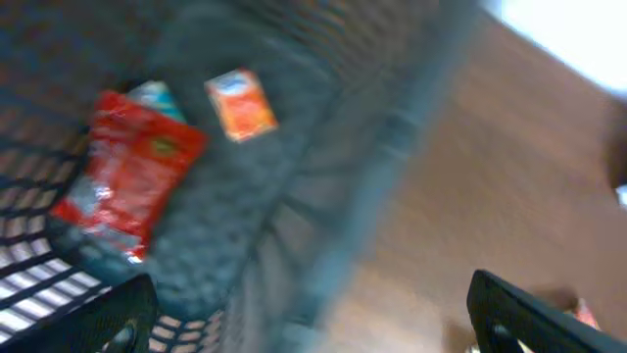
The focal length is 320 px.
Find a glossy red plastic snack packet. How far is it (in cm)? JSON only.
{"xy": [147, 147], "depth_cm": 34.6}
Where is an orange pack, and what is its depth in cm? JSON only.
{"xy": [233, 89], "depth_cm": 37.7}
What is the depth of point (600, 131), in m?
0.49
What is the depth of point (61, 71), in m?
0.28
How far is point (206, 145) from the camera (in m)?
0.39
